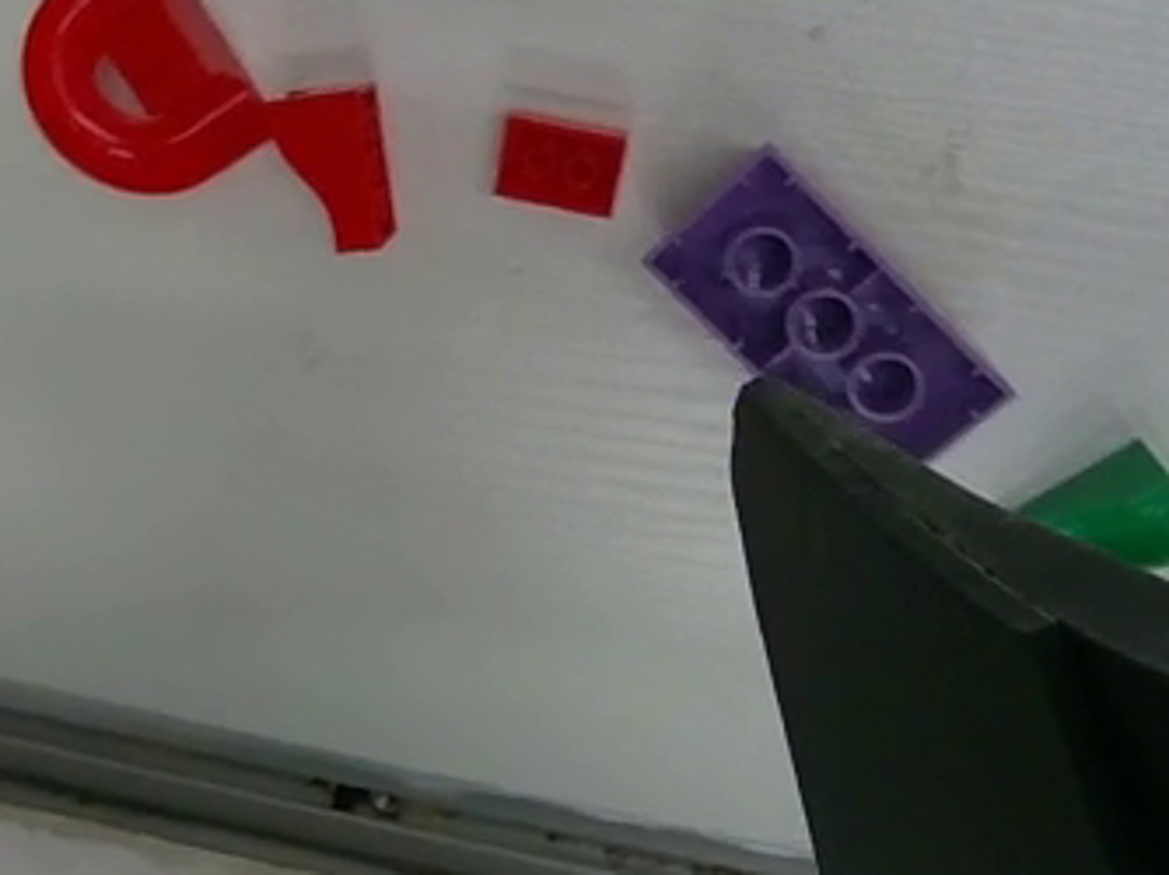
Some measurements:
Query: Set the gripper width for the red wedge @ (341, 162): how wide is it (millimetres)?
Result: 17 mm
Query: Report the longest visible dimension of the red wedge @ (341, 162). Give it in millimetres.
Result: 31 mm
Query: In this picture, how far from the camera is the red wedge @ (341, 162) (millimetres)?
Result: 270 mm
